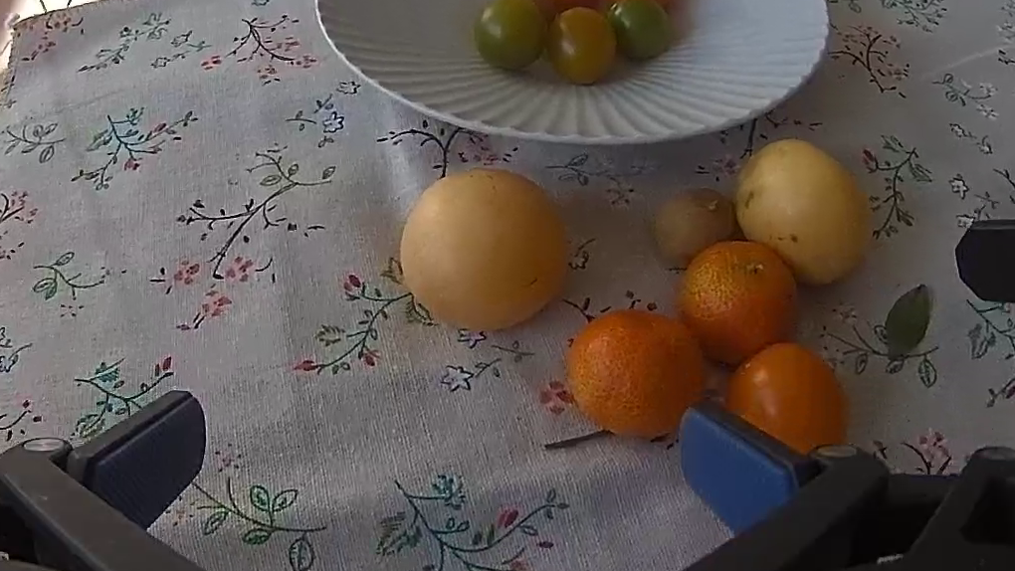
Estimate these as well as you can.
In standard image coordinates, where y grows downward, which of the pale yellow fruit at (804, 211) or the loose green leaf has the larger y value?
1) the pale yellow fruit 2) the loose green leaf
2
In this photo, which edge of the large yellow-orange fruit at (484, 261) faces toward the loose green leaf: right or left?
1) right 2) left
1
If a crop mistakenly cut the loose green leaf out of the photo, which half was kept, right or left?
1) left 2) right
1
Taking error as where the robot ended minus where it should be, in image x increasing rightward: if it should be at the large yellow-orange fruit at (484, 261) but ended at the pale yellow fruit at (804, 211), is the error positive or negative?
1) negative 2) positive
2
